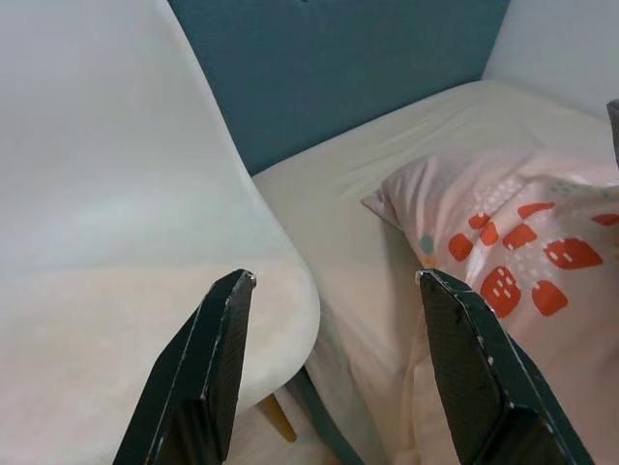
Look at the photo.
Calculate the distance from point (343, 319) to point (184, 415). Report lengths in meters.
0.478 m

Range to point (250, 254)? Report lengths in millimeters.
594 mm

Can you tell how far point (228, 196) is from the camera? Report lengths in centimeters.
65.5 cm

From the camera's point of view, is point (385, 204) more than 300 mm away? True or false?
true

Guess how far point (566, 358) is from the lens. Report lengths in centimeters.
24.7 cm

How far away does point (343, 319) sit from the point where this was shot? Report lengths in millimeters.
531 mm

